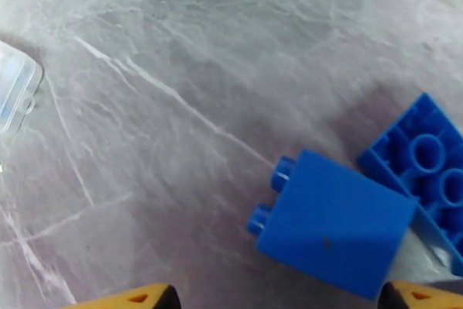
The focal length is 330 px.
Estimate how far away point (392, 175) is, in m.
0.101
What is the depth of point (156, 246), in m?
0.113
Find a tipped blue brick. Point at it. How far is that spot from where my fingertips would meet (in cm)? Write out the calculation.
Where the fingertips would meet: at (289, 298), depth ≈ 9.0 cm
Tipped blue brick: at (333, 225), depth ≈ 8.7 cm
Ahead = object depth − fingertip depth = 8.7 − 9.0 = -0.3 cm
Right of the fingertips ≈ 1.2 cm
Down from the fingertips ≈ -2.4 cm
Straight-line distance = √(ahead² + right² + down²) = √((-0.3)² + 1.2² + (-2.4)²) = 2.7 cm
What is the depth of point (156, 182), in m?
0.120
